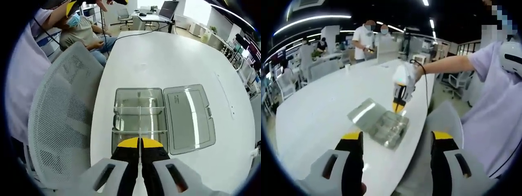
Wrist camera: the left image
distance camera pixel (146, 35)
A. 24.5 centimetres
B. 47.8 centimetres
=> B. 47.8 centimetres
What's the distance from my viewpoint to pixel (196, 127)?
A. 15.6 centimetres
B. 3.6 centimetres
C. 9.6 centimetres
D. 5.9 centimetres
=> A. 15.6 centimetres
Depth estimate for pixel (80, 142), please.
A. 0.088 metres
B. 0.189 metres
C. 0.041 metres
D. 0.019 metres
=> B. 0.189 metres
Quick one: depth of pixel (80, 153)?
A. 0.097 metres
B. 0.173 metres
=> B. 0.173 metres
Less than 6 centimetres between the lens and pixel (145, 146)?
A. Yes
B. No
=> B. No
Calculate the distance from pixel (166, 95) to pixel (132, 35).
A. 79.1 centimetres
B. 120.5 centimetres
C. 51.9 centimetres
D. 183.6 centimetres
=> C. 51.9 centimetres
